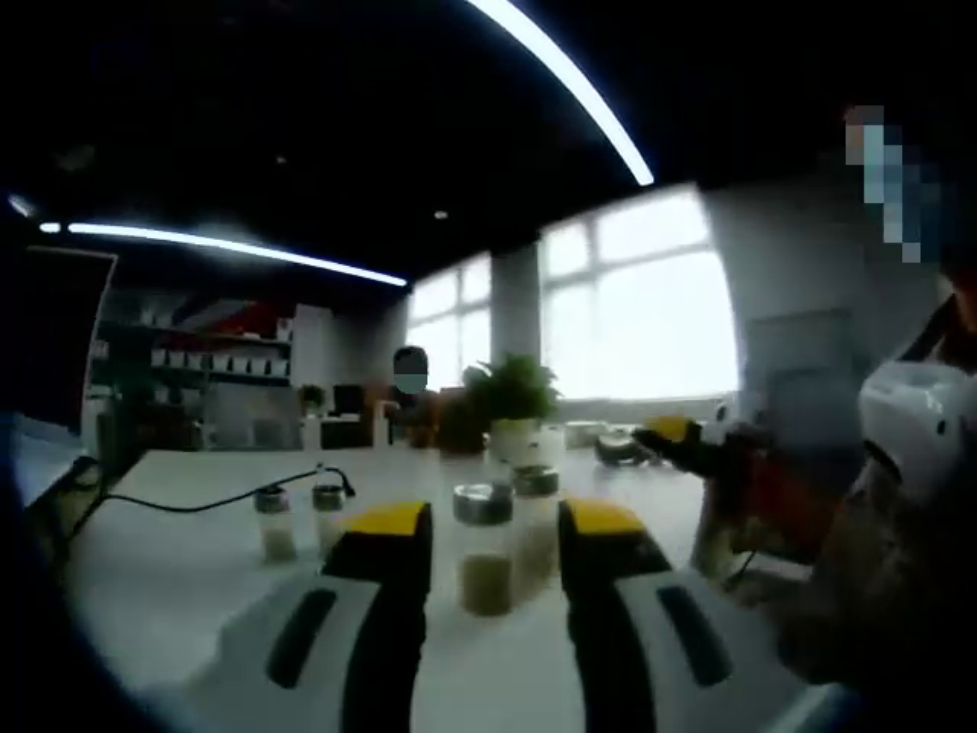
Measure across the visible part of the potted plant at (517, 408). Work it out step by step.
Actual size: about 29.6 cm
Endpoints: (482, 423), (556, 392)
Size in the image = sqrt((556 - 482)^2 + (423 - 392)^2) = 80 px
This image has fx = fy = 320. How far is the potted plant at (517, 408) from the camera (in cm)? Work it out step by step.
Depth = focal length * actual size / size in the image = 320 * 29.6 / 80 = 118.4 cm
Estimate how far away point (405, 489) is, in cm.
65.6
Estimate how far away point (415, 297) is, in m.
4.659
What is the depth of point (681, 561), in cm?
27.6
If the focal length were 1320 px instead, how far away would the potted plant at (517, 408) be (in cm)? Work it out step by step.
Depth = focal length * actual size / size in the image = 1320 * 29.6 / 80 = 488.4 cm
